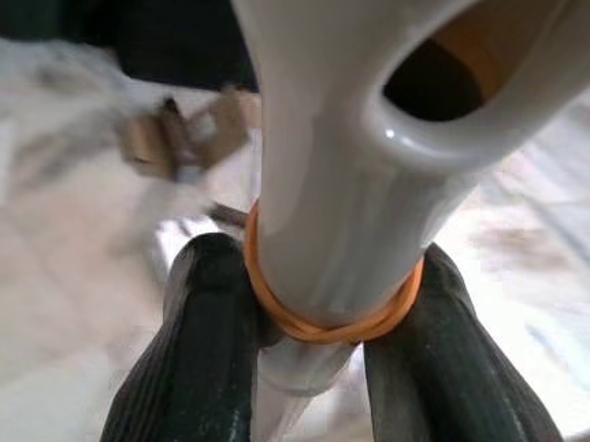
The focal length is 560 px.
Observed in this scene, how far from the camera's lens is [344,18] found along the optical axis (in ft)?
0.20

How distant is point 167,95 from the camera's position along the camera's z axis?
119.8 centimetres

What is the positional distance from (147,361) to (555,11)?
64mm

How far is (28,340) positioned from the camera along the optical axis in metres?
0.79

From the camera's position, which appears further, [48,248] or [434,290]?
[48,248]

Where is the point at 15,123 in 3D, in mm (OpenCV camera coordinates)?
(-505, -177, 987)

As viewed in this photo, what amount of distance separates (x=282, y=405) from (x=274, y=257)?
5.4cm

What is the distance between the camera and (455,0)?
62 mm

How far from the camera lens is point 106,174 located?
99.3 centimetres

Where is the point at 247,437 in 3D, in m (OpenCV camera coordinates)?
(-0.005, 0.023, 0.059)

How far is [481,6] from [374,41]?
16 mm

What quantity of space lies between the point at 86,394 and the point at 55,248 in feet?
0.79

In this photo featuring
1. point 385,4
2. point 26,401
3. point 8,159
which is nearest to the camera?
point 385,4

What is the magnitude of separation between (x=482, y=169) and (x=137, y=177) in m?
1.00

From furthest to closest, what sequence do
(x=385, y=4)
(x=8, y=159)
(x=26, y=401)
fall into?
1. (x=8, y=159)
2. (x=26, y=401)
3. (x=385, y=4)

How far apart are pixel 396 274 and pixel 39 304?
2.796ft

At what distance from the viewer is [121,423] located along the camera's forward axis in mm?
59

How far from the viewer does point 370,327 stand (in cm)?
7.4

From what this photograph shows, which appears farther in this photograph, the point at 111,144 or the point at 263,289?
the point at 111,144

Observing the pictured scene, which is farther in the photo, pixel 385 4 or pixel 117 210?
pixel 117 210

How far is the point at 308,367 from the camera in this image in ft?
0.30

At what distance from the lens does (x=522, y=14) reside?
6.9 centimetres

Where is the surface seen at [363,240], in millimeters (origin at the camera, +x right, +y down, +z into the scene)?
(8, 2, 64)
